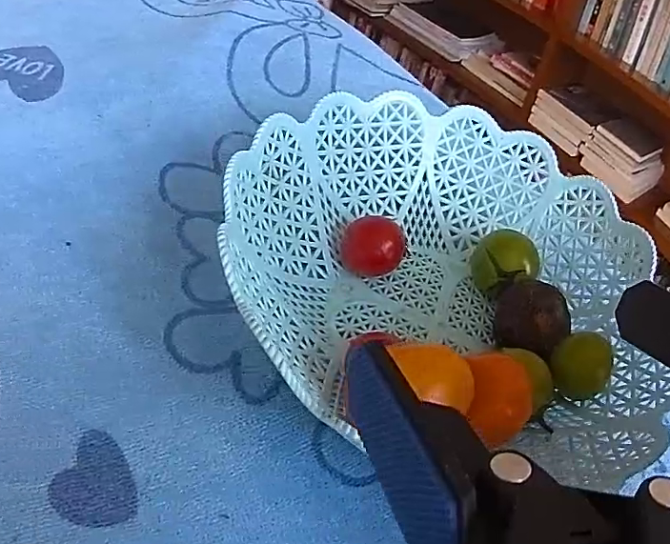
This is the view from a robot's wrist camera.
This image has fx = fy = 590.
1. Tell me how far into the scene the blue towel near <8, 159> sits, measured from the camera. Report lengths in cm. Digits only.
27
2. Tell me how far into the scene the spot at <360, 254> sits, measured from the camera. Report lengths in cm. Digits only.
27
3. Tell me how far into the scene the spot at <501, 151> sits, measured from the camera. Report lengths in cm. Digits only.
31
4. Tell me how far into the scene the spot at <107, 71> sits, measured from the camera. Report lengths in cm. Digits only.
34
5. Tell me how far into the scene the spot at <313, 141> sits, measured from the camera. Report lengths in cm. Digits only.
27
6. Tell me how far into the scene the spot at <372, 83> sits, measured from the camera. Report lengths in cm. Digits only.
42
